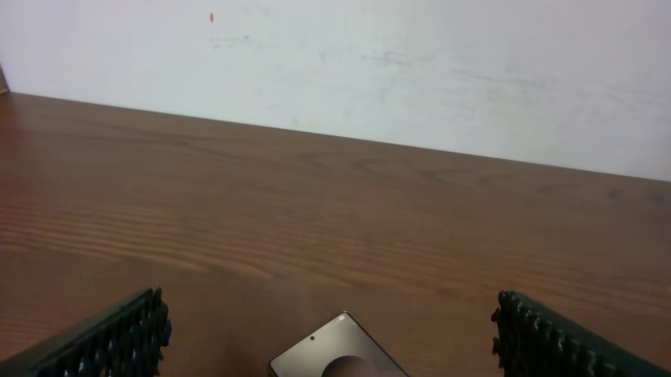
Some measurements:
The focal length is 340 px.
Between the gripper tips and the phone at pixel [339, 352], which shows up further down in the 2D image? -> In the 2D image, the phone at pixel [339, 352] appears further down.
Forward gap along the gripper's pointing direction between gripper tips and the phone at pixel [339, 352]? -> 0.104 m along the approach axis.
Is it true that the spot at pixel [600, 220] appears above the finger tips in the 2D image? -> Yes.
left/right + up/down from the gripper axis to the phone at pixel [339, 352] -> It's 0.001 m to the right and 0.150 m down in the gripper's frame.
